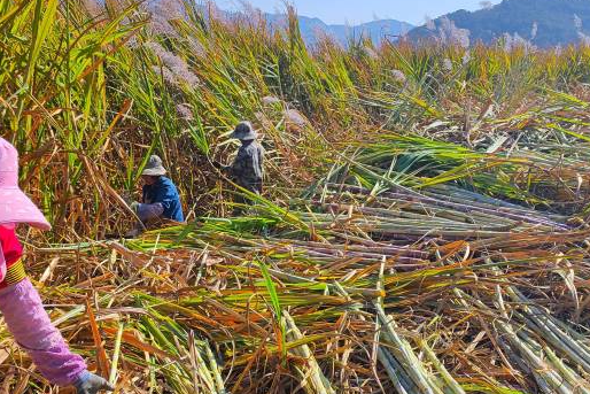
Depth of the pink sleeve at (38, 333) from the viewer?
A. 6.6 ft B. 2.4 ft C. 4.0 ft
Answer:
A
